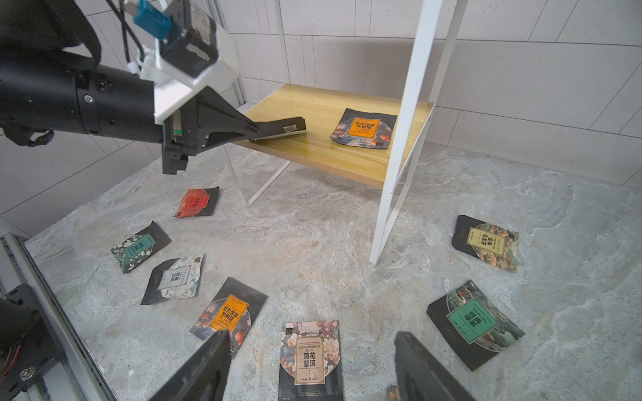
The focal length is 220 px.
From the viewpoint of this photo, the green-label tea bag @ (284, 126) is 319 mm away.
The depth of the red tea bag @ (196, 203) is 505 mm.
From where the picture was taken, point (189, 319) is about 342 mm away.
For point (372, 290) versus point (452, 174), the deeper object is point (452, 174).
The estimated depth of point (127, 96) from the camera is 199 mm.
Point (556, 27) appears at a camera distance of 368 mm.
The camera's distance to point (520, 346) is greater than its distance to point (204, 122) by 37 mm.
